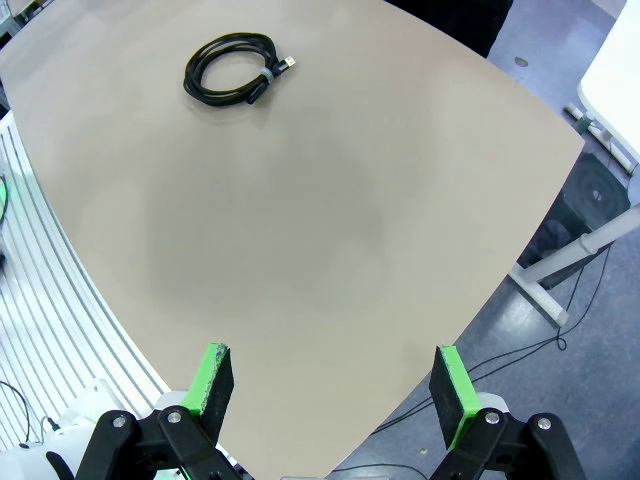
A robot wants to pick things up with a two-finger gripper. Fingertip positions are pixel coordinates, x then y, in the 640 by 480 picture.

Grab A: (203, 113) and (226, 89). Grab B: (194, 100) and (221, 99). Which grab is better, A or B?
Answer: A

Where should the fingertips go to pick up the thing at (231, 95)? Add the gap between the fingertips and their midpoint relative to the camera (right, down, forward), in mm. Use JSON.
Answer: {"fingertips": [[256, 63], [283, 54]], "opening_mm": 40, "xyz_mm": [-71, -265, 456]}

